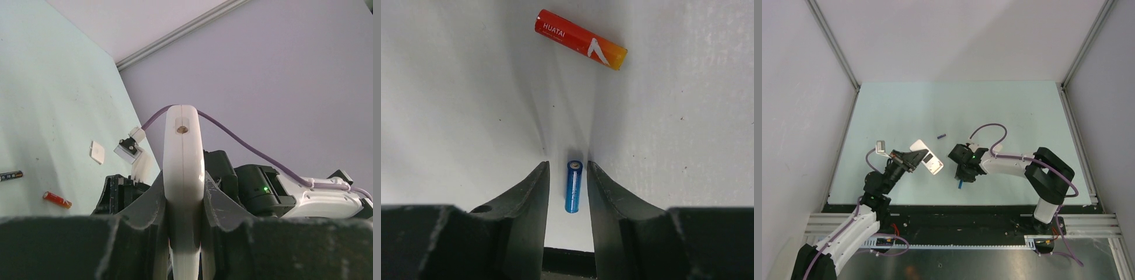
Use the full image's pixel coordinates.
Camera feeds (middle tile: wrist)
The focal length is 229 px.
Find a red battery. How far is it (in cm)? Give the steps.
Position in the image: (580, 39)
Edges: (536, 18), (622, 60)
Apparent size = √((622 − 536)² + (60 − 18)²) = 96 px
Actual size ≈ 4.2 cm
Depth = focal length × actual size / apparent size = 229 × 4.2 / 96 = 10.0 cm
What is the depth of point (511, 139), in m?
0.15
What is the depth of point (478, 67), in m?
0.13
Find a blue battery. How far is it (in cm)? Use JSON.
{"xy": [574, 186], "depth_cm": 15.4}
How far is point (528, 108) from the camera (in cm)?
13.7
